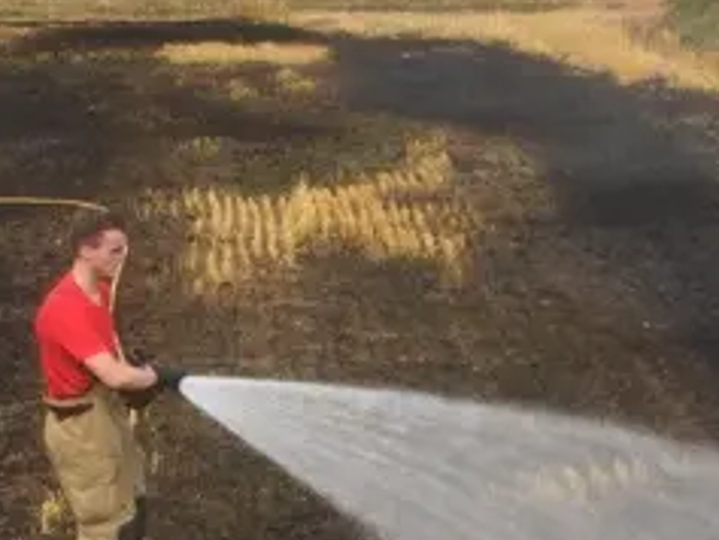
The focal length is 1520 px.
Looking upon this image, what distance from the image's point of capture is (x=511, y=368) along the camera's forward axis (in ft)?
27.6

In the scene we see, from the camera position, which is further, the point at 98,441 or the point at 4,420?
the point at 4,420

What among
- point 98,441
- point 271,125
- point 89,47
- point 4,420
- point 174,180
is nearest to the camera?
point 98,441

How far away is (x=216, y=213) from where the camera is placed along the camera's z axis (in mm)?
11990

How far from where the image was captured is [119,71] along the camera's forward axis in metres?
19.3

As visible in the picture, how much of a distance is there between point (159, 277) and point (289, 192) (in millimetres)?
2509

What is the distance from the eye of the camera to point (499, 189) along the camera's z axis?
12698 mm

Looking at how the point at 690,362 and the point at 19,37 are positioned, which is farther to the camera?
the point at 19,37

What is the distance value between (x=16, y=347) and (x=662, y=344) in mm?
3799

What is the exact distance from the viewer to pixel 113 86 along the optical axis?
1810cm

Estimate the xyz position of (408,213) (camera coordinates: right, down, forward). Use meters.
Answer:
(0.38, -0.43, 11.84)

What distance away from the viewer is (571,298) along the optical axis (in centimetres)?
974

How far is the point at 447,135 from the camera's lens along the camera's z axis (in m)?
14.9

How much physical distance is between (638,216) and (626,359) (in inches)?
133

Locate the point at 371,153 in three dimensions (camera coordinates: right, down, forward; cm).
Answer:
(11, -107, 1411)

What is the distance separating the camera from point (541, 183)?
12.9 meters

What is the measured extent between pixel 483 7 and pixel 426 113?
40.6 ft

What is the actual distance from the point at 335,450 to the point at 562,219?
4.86 meters

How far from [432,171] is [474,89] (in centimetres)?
467

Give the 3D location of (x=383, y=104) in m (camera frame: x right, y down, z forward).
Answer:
(0.27, -1.80, 16.76)

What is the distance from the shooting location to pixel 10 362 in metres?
8.77

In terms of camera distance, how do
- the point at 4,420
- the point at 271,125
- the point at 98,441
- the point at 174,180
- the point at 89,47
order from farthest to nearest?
the point at 89,47 > the point at 271,125 > the point at 174,180 > the point at 4,420 > the point at 98,441

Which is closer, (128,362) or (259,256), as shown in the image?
(128,362)
